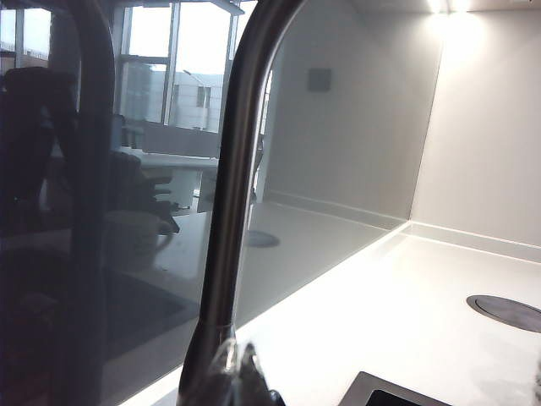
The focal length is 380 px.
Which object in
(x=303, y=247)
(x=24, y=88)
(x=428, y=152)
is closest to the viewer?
(x=24, y=88)

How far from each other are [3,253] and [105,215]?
0.212ft

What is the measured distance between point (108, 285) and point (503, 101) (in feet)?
3.901

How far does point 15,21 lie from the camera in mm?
194

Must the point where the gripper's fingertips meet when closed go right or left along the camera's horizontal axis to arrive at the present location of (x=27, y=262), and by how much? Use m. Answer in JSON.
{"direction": "left", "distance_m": 0.137}

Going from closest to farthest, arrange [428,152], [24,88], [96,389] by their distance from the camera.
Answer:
1. [24,88]
2. [96,389]
3. [428,152]

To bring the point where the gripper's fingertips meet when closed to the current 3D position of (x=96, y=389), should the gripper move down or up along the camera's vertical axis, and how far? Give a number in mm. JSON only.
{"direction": "down", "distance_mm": 101}

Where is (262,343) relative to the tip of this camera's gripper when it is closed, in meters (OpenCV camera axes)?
(-0.010, 0.138, 0.388)

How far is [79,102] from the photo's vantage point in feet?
0.763

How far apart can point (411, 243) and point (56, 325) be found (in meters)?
1.132

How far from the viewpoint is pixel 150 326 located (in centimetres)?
32.6

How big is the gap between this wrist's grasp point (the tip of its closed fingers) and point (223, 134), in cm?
16.8

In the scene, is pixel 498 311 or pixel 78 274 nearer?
pixel 78 274

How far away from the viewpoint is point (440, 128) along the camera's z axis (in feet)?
3.945

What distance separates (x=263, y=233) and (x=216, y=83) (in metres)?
0.210

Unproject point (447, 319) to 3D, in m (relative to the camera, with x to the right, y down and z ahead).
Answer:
(0.305, 0.207, 0.692)

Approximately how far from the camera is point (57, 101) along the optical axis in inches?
8.73

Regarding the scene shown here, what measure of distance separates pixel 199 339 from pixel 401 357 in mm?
381

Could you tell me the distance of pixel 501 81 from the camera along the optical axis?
1108 millimetres

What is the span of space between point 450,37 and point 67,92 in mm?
1218

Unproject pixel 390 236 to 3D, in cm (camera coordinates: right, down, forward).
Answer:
(31.7, 9.0, 107.4)

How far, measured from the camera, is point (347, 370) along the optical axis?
1.596 ft

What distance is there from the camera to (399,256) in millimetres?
1066

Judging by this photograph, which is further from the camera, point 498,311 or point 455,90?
point 455,90

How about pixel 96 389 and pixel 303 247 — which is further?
pixel 303 247

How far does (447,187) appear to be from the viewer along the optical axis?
3.973 feet

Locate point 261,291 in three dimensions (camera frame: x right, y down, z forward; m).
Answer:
(-0.021, 0.116, 0.507)
